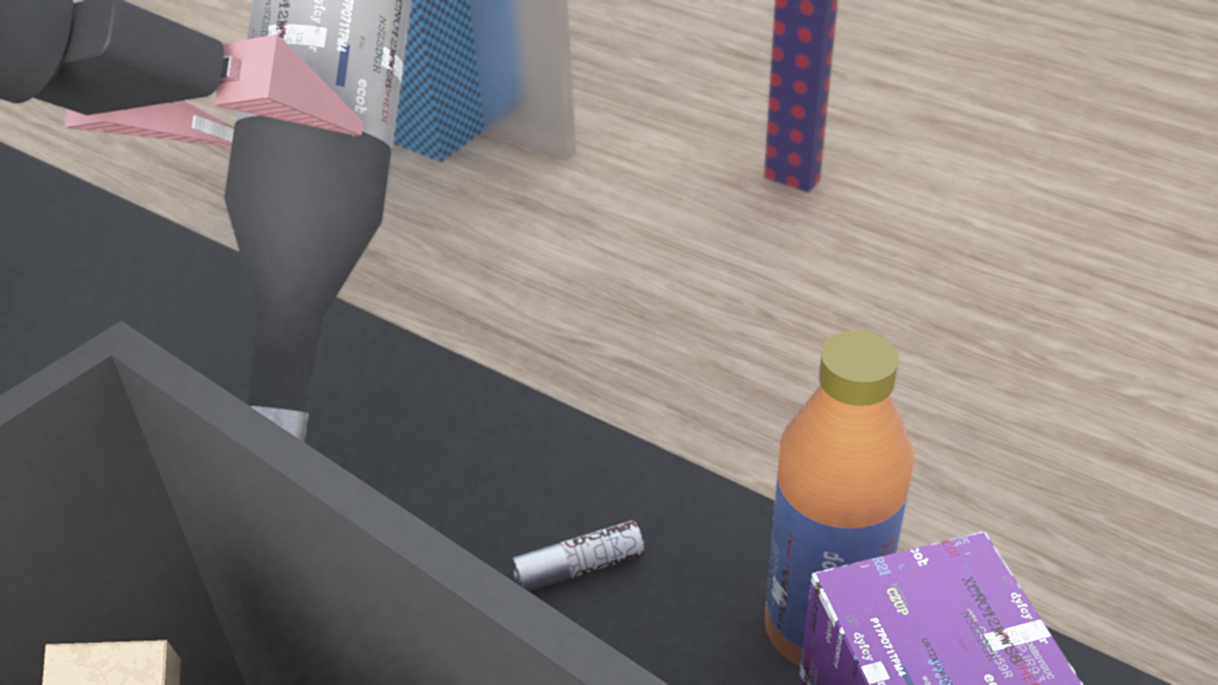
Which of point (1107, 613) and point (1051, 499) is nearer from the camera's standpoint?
point (1107, 613)

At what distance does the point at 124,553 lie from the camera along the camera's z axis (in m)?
0.48

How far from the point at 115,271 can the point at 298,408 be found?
1.029ft

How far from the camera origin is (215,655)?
0.55m

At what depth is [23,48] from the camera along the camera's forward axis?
46.6 cm

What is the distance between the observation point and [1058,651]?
39.5 cm

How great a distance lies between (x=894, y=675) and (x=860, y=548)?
13.4 cm

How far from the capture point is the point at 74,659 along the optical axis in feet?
1.16

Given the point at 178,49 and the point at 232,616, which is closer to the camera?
the point at 178,49

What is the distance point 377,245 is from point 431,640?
1.87 m

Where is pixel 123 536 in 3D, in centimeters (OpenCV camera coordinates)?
(-18.6, 7.4, 47.6)

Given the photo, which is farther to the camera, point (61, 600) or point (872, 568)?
point (61, 600)

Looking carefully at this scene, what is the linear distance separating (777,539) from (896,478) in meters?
0.07

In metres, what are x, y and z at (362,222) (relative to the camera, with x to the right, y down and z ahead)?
(-0.118, -0.057, 0.591)

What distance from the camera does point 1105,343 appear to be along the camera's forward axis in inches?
76.94

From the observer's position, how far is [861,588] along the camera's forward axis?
41.6 centimetres

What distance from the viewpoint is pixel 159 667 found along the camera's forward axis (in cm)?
36.0
